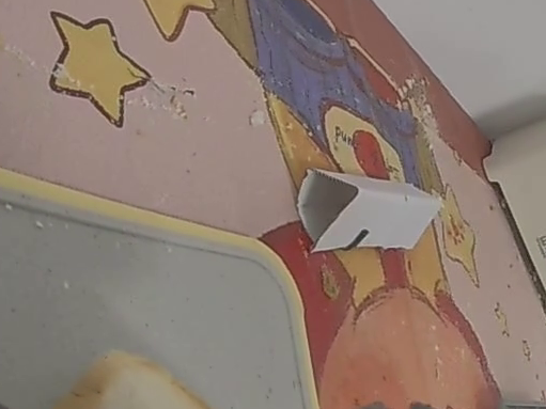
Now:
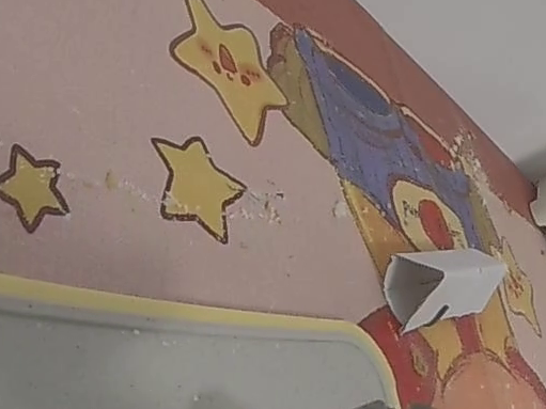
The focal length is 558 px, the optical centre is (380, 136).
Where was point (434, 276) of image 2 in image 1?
[349, 192]
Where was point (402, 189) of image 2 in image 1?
[336, 115]
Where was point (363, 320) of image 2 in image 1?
[270, 234]
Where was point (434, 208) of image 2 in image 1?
[371, 140]
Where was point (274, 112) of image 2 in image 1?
[197, 13]
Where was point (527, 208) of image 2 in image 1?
[479, 162]
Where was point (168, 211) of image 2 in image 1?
[57, 84]
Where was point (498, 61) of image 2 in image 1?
[457, 8]
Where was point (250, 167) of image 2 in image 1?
[160, 59]
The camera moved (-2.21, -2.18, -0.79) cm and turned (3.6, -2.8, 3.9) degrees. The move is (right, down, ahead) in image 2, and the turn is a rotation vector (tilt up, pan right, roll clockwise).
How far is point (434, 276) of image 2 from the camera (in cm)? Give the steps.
In image 1: (349, 192)
Lens distortion: small
Corrected for the turn = (349, 192) rotated by (-3.6, 2.8, -3.9) degrees = (381, 229)
Shift in x = 381 - 434 = -53 px
Pixels from centre = 381 - 380 = 1 px
Depth = (focal length * move right - pixels from centre * move ahead) / shift = (558 * (-2.21) - 1 * (-0.79)) / (-53) = (-1233.18 - (-0.79)) / (-53) = -1232.39 / (-53) = 23.3 cm
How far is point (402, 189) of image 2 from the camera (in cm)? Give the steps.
In image 1: (336, 115)
Lens distortion: small
Corrected for the turn = (336, 115) rotated by (-3.6, 2.8, -3.9) degrees = (363, 152)
Shift in x = 363 - 402 = -39 px
Pixels from centre = 363 - 380 = -17 px
Depth = (focal length * move right - pixels from centre * move ahead) / shift = (558 * (-2.21) - (-17) * (-0.79)) / (-39) = (-1233.18 - 13.43) / (-39) = -1246.61 / (-39) = 32.0 cm
